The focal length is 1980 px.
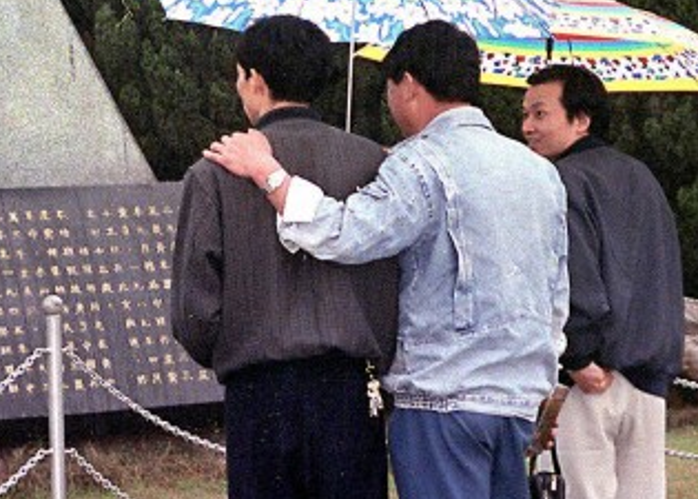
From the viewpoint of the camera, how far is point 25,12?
7.70m

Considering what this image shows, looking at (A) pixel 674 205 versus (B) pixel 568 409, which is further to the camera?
(A) pixel 674 205

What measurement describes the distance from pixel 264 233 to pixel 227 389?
0.32m

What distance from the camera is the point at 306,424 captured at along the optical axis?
3622 mm

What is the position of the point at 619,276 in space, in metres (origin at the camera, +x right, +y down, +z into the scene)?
(0.61, 0.06, 4.57)

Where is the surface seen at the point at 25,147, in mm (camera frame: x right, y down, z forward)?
(-1266, -397, 7704)

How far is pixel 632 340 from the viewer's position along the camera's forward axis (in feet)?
15.3

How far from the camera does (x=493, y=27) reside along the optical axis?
5.39 meters

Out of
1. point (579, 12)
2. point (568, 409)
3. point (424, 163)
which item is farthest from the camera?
point (579, 12)

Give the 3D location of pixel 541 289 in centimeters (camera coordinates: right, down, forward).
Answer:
(37, 8, 384)

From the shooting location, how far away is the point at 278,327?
11.8 feet

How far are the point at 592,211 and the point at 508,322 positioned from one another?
0.86 m

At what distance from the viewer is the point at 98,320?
291 inches

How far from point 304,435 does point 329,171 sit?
19.4 inches

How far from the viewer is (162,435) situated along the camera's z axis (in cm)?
767

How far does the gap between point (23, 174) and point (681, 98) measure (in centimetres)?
539

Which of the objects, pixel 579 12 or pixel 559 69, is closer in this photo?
pixel 559 69

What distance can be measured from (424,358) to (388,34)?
182cm

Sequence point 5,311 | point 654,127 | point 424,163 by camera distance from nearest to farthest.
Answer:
1. point 424,163
2. point 5,311
3. point 654,127

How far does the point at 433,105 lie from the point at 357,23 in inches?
60.4

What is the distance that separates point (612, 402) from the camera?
15.4ft

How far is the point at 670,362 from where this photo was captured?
470 centimetres
